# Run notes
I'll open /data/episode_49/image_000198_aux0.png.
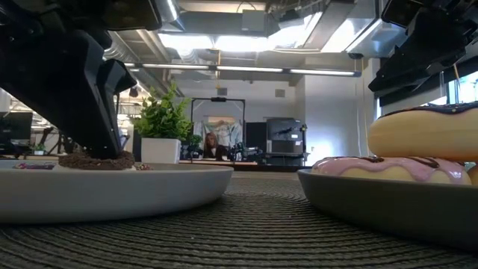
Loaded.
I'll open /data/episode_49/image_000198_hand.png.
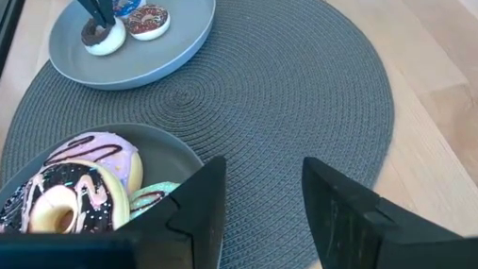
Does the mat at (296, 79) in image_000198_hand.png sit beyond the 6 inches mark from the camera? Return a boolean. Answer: true
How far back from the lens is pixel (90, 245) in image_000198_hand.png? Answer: approx. 1.4 inches
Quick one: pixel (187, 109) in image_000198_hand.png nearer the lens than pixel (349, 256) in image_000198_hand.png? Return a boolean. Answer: false
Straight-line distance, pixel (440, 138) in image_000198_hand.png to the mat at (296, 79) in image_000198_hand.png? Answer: approx. 5.0 inches
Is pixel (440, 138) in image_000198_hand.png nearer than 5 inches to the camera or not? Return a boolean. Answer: false
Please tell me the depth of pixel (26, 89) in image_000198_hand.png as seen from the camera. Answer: approx. 13.4 inches
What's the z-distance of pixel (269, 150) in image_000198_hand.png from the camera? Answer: approx. 9.9 inches
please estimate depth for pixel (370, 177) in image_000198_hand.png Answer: approx. 9.0 inches
